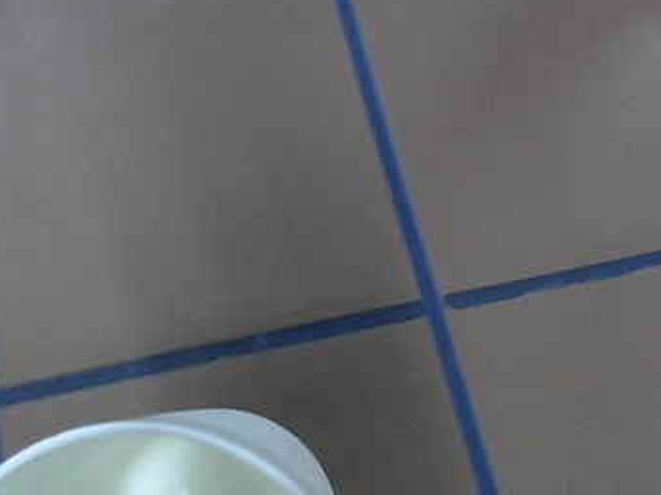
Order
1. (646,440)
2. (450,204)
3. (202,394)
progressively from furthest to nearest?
(450,204) → (646,440) → (202,394)

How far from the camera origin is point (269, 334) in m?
0.470

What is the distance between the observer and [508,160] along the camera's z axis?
541mm

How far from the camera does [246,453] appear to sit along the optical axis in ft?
0.490

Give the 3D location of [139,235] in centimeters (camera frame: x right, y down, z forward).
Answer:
(-10.3, -0.7, 47.9)

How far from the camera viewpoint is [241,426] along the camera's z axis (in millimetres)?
188

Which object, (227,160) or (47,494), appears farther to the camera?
(227,160)

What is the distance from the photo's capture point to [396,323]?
48.7 cm

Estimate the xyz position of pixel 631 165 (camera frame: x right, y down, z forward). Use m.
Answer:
(0.183, -0.049, 0.556)

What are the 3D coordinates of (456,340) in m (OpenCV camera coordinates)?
(0.069, 0.051, 0.489)

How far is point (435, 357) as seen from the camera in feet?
1.582

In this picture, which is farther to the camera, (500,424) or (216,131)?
(216,131)

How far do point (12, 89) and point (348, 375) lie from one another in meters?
0.245

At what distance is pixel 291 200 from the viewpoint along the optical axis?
0.504 meters

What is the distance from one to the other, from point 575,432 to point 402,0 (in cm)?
28.4

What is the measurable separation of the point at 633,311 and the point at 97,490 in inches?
15.18

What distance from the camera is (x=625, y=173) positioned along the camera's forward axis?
0.552m

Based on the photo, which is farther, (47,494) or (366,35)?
(366,35)

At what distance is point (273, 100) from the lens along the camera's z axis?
0.528m

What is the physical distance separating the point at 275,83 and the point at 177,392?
0.195 m

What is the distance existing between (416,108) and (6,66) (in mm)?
237

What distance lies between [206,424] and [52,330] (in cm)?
30.1

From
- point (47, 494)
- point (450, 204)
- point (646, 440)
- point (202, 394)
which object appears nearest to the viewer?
point (47, 494)
